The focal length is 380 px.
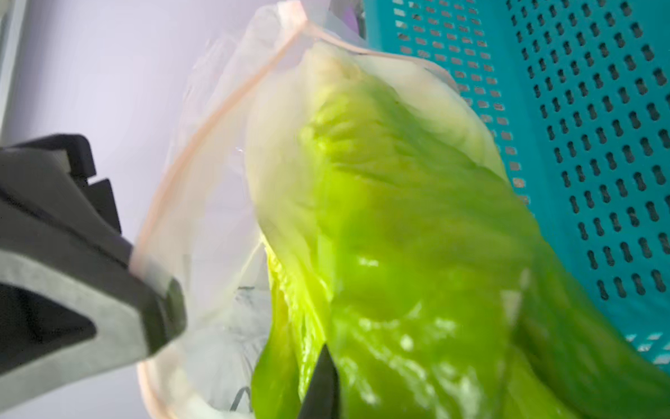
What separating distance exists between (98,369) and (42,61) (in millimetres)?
557

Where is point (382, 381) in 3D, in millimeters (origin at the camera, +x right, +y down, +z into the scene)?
(9, 28, 71)

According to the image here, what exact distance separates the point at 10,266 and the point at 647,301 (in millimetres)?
251

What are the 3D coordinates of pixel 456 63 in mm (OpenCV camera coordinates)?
(85, -95, 248)

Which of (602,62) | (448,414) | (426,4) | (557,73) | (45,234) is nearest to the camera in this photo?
(448,414)

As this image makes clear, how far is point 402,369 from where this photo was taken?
7.1cm

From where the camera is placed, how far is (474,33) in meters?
0.263

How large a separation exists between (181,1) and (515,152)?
1.678 ft

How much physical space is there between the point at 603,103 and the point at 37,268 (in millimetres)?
263

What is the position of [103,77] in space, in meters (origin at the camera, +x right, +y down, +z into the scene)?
(-0.322, -0.174, 0.524)

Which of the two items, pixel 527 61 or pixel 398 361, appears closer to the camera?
pixel 398 361

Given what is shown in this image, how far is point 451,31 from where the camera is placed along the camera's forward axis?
0.840 ft

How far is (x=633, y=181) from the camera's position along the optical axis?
0.641 ft

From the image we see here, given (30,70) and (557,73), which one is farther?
(30,70)

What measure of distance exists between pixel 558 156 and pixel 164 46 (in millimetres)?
531

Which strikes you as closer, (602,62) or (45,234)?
(45,234)

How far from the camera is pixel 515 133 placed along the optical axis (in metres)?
0.240

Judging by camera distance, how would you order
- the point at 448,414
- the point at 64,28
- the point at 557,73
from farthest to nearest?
1. the point at 64,28
2. the point at 557,73
3. the point at 448,414

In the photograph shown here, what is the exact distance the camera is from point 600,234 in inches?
8.28

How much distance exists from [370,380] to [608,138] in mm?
212

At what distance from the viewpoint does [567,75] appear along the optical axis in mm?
227

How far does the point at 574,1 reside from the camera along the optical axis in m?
0.224

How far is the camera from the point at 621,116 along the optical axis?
20.0 centimetres
